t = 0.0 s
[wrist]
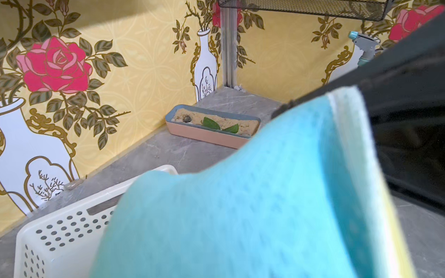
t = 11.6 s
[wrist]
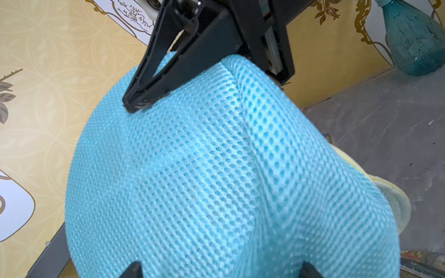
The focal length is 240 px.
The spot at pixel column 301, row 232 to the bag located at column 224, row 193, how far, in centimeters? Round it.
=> 3 centimetres
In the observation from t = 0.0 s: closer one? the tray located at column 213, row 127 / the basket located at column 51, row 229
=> The basket
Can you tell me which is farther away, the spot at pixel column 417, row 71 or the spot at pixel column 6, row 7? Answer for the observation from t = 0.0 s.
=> The spot at pixel column 6, row 7
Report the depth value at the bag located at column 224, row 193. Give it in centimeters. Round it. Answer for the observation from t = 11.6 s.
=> 10 centimetres
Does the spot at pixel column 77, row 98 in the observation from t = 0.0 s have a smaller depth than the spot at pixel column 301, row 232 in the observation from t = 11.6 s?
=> No
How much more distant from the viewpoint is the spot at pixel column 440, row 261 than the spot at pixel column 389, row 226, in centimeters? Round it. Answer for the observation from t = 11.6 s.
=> 21 centimetres
